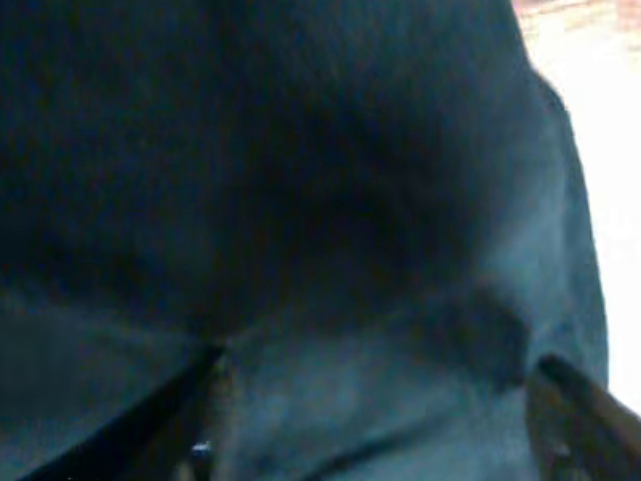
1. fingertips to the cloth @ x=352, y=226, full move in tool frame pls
left 0.5cm, up 2.8cm, forward 0.7cm
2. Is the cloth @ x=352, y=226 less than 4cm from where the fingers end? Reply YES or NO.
YES
